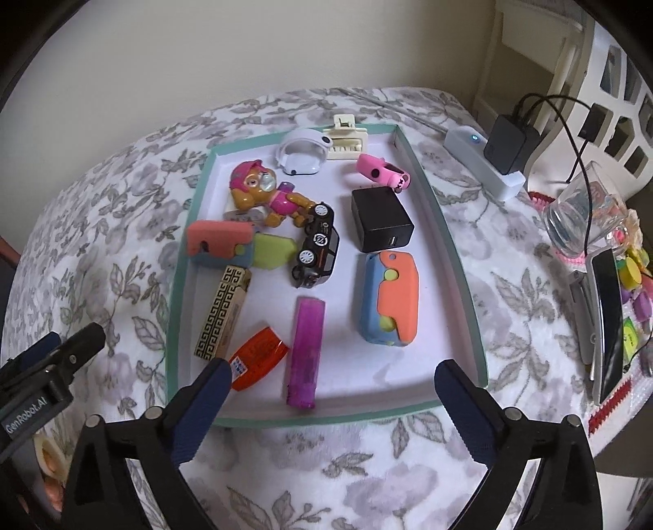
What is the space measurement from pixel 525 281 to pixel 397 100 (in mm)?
351

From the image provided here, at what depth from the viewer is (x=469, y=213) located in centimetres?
22.9

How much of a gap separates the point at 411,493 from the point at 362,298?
163 mm

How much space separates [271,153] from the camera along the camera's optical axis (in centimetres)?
27.3

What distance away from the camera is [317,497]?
0.139 metres

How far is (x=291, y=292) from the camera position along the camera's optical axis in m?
0.202

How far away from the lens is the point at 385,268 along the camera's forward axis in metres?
0.183

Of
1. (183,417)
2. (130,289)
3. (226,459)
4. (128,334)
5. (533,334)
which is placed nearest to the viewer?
(183,417)

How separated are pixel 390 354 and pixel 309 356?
60mm

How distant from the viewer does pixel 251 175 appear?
0.579ft

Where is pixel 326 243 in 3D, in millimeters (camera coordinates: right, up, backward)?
(-3, 33, -186)

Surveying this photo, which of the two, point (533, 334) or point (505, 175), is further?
point (505, 175)

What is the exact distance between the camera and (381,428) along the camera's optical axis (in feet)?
0.523

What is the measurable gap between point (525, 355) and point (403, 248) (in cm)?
15.1

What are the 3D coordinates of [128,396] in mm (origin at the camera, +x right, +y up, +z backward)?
(-201, -108, -171)

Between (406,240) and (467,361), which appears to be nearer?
(467,361)

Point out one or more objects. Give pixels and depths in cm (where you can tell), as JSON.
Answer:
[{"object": "purple lighter", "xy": [304, 351], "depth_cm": 17.3}, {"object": "white power strip", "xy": [482, 163], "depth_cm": 23.2}, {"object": "orange case", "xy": [257, 365], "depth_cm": 16.1}, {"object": "phone", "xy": [608, 322]}, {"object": "clear glass", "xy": [580, 212]}, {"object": "black charger cube", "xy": [380, 220], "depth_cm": 19.0}]

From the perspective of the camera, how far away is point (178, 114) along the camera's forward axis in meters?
0.358
